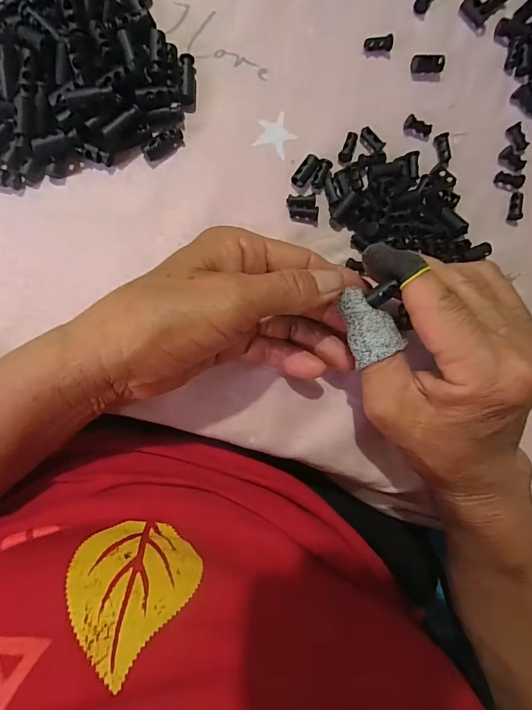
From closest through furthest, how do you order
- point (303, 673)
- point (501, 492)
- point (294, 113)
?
point (303, 673) → point (501, 492) → point (294, 113)

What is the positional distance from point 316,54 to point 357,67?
0.026 meters

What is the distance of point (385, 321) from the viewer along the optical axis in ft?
0.641

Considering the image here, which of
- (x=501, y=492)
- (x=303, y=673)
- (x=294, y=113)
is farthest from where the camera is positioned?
(x=294, y=113)

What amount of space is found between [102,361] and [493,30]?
12.25 inches

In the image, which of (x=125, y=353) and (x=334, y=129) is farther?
(x=334, y=129)

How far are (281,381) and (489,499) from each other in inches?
4.89

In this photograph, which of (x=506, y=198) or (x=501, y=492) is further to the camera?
(x=506, y=198)

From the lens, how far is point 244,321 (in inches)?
6.58

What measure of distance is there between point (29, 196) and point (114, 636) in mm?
217

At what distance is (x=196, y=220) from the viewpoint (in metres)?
0.230

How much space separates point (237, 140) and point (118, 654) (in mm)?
251

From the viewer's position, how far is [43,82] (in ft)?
0.663

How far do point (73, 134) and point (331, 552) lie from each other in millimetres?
279

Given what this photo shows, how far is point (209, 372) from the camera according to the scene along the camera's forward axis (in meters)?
0.230

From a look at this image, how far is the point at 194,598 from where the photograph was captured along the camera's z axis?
0.152 meters

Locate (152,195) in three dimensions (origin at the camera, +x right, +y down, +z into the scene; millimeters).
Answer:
(-66, -92, 225)

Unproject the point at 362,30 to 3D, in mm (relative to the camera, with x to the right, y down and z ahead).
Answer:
(59, -199, 243)

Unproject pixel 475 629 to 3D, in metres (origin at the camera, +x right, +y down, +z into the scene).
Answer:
(0.129, 0.169, 0.250)

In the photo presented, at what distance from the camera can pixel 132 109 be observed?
20.9 centimetres

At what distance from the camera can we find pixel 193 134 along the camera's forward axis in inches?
9.02

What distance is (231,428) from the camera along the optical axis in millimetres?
235

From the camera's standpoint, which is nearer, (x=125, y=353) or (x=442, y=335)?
(x=125, y=353)
